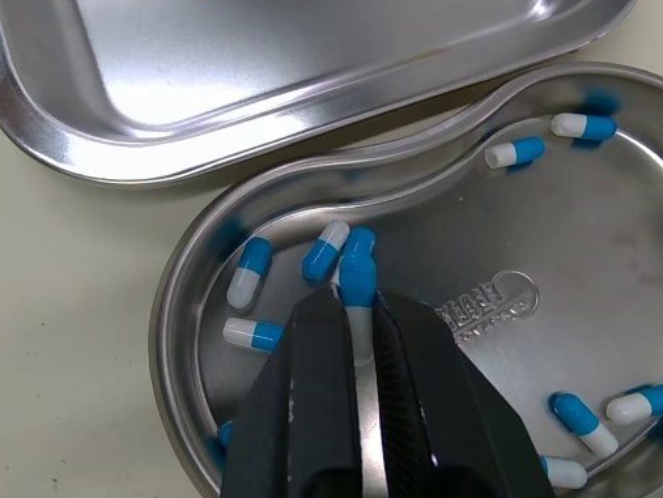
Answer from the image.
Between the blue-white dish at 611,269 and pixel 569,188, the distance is 2.9 centimeters.
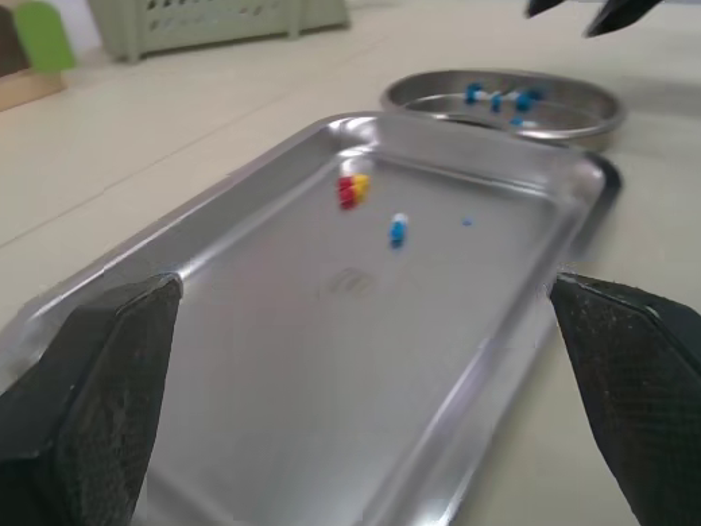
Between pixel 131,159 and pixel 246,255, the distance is 17.9 centimeters.
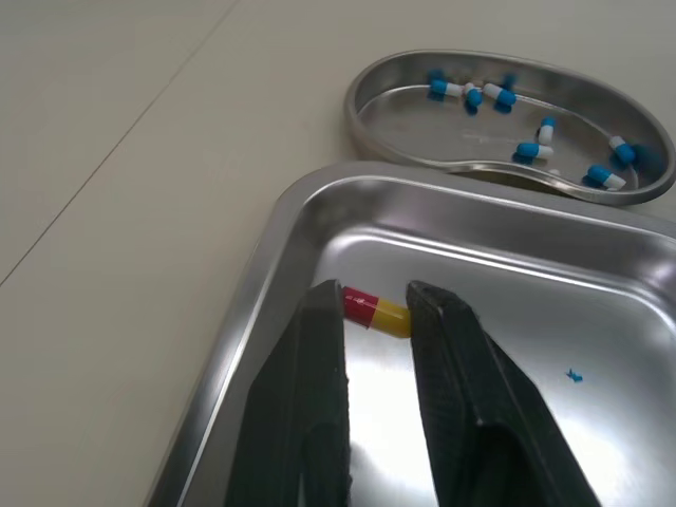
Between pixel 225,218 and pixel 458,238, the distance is 11.9 centimeters.
